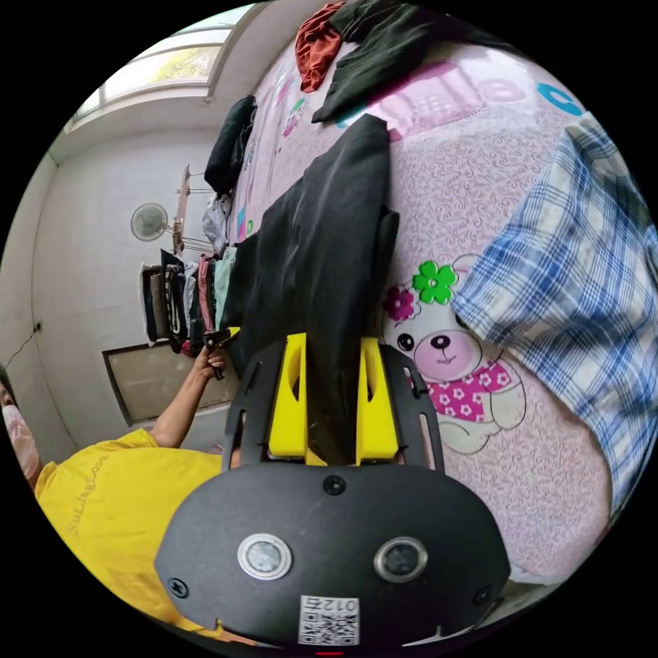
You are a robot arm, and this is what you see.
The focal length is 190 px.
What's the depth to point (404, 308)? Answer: 16.6 cm
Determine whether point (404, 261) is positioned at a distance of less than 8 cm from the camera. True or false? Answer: false
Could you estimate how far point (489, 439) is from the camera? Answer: 10.3 cm
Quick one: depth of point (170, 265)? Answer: 81.1 cm
